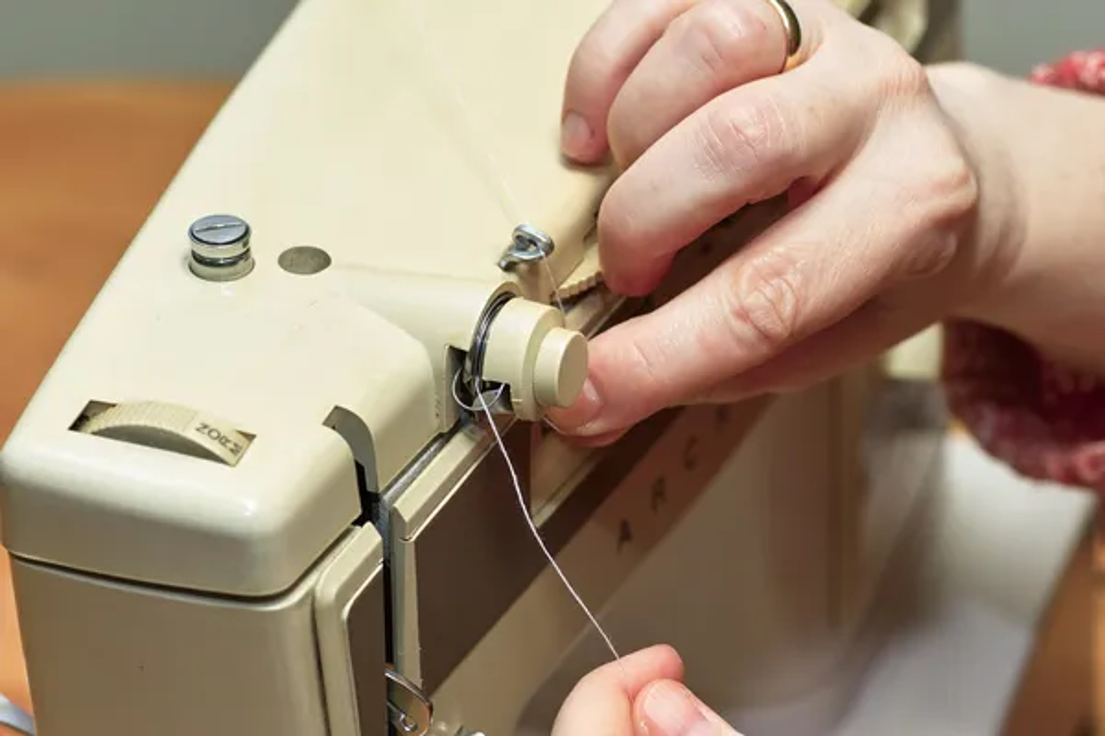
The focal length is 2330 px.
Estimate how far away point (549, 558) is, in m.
0.565
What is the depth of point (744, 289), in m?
0.561
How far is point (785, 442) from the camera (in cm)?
73.5
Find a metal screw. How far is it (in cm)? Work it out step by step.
Position in the image: (220, 247)
Edges: (210, 216), (229, 280)
Size in the image = √((229 − 210)² + (280 − 216)²) = 67 px
Real size ≈ 1.5 cm
Distance = focal length × real size ÷ size in the image = 2330 × 1.5 ÷ 67 = 52.2 cm
